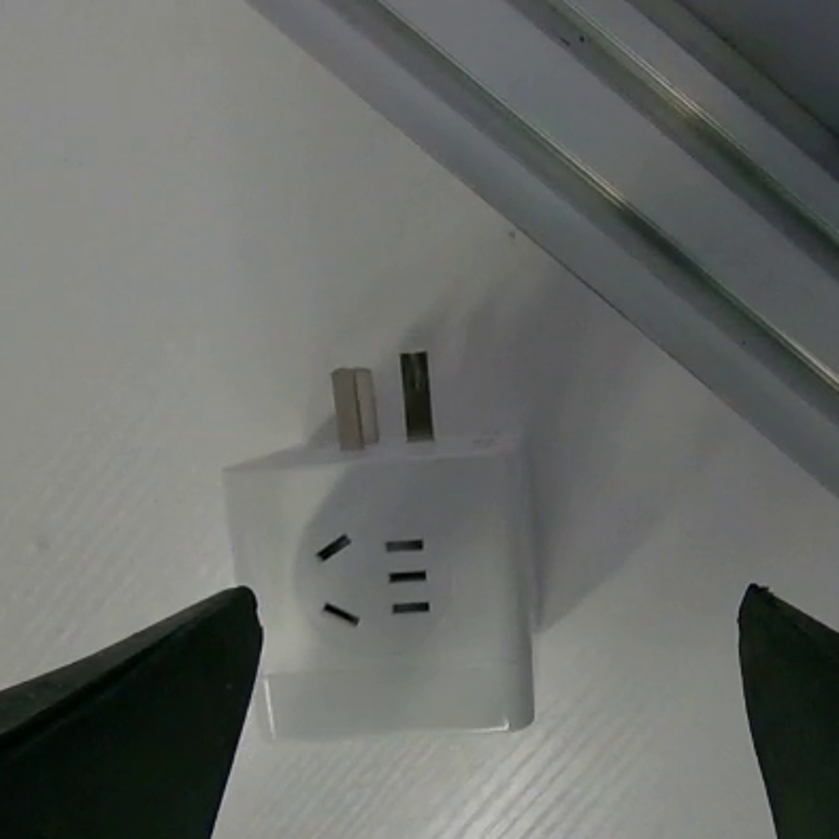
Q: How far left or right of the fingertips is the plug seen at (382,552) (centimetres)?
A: 2.3 cm left
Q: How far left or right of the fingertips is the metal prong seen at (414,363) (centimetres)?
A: 2.4 cm left
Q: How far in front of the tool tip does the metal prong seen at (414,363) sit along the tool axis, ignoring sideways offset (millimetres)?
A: ~87 mm
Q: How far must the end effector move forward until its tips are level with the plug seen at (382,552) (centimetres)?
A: ~1.8 cm
